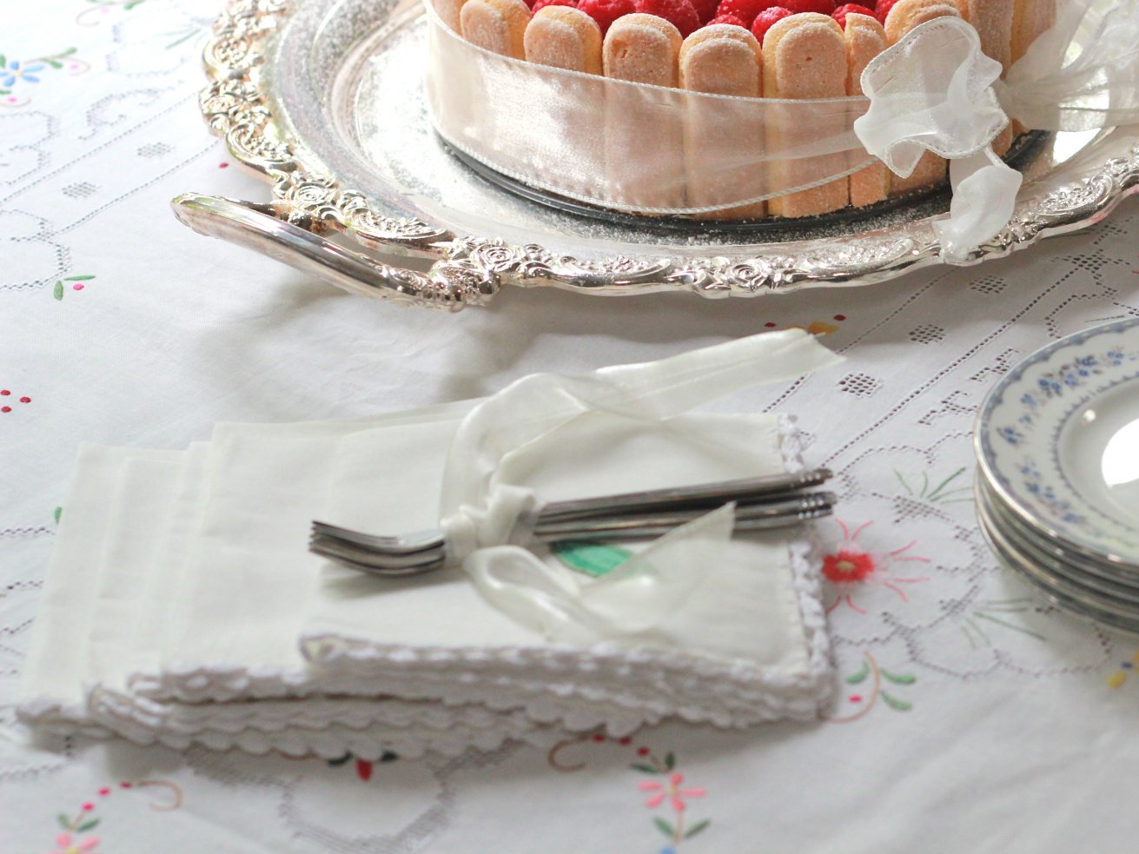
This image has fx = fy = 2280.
Q1. Is the ladyfinger biscuit seen at x=796, y=79 more distant from the camera than 60 centimetres?
(A) No (B) Yes
A1. B

Q2. the point at x=566, y=185 further from lens than the point at x=565, y=675
(A) Yes (B) No
A2. A

Q3. Depth of the point at x=500, y=97 from the viewer?
(A) 21 centimetres (B) 43 centimetres (C) 88 centimetres
A3. C

Q4. I need to know: is the point at x=750, y=228 over 100 centimetres from the camera?
(A) Yes (B) No
A4. B

